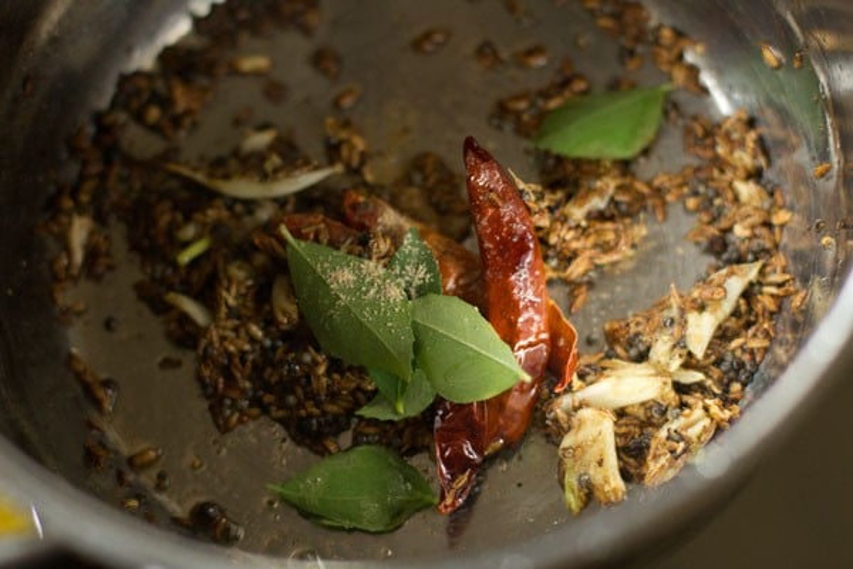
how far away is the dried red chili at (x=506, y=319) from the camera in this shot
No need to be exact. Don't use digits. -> Fourteen inches
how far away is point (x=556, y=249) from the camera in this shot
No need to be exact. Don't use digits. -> Fifteen inches
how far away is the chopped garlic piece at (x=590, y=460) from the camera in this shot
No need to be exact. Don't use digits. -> Fourteen inches
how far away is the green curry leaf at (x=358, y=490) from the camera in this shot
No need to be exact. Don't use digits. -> Fourteen inches
